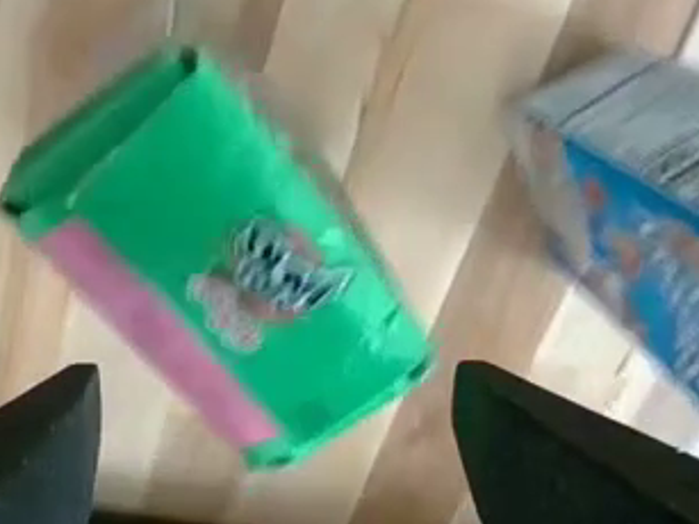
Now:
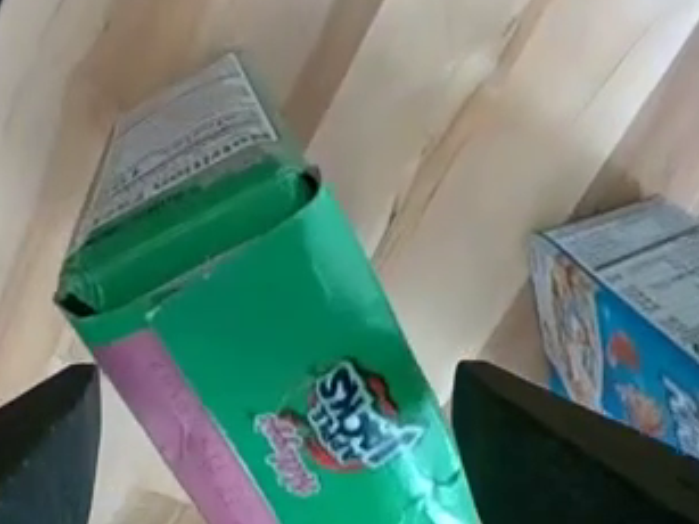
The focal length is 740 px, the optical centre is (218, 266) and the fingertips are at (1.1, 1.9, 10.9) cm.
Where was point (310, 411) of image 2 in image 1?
[237, 267]
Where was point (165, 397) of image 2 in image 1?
[106, 276]
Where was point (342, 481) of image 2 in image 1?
[282, 330]
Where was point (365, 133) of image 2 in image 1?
[322, 32]
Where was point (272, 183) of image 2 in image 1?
[158, 71]
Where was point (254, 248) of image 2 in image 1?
[149, 128]
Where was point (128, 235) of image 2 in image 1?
[48, 142]
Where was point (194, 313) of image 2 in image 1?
[110, 194]
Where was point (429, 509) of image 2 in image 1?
[371, 345]
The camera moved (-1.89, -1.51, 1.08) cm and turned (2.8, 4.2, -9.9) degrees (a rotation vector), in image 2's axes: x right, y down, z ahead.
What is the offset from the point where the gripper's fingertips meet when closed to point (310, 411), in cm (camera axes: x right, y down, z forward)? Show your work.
Match in image 1: (237, 267)
Lens distortion: small
Without the rotation = (237, 267) rotated by (-2.8, -4.2, 9.9) degrees = (179, 302)
Disparity in x = 179 − 310 = -131 px
Pixels from centre = 179 − 218 = -39 px
Depth = (focal length × move right − pixels from centre × move ahead) ÷ disparity = (740 × (-1.89) − (-39) × 1.08) ÷ (-131) = (-1398.6 − (-42.12)) ÷ (-131) = -1356.48 ÷ (-131) = 10.4 cm
Right of the camera = (x − centre x) × depth ÷ focal length = (310 − 218) × 10.4 ÷ 740 = 1.3 cm
Down from the camera = (y − centre y) × depth ÷ focal length = (411 − 266) × 10.4 ÷ 740 = 2.0 cm
From the fingertips = (right, down, depth) − fingertips = (1.3, 2.0, 10.4) − (1.1, 1.9, 10.9) = (0.2, 0.1, -0.5) cm
Would the fingertips close on that exact spot? yes
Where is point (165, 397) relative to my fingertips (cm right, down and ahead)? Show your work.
Match in image 1: (106, 276)
Lens distortion: small
Without the rotation = (106, 276) rotated by (-2.8, -4.2, 9.9) degrees = (47, 288)
Disparity in x = 47 − 165 = -118 px
Pixels from centre = 47 − 218 = -171 px
Depth = (focal length × move right − pixels from centre × move ahead) ÷ disparity = (740 × (-1.89) − (-171) × 1.08) ÷ (-118) = (-1398.6 − (-184.68)) ÷ (-118) = -1213.92 ÷ (-118) = 10.3 cm
Right of the camera = (x − centre x) × depth ÷ focal length = (165 − 218) × 10.3 ÷ 740 = -0.7 cm
Down from the camera = (y − centre y) × depth ÷ focal length = (397 − 266) × 10.3 ÷ 740 = 1.8 cm
From the fingertips = (right, down, depth) − fingertips = (-0.7, 1.8, 10.3) − (1.1, 1.9, 10.9) = (-1.8, -0.1, -0.6) cm
Would the fingertips close on that exact spot? yes
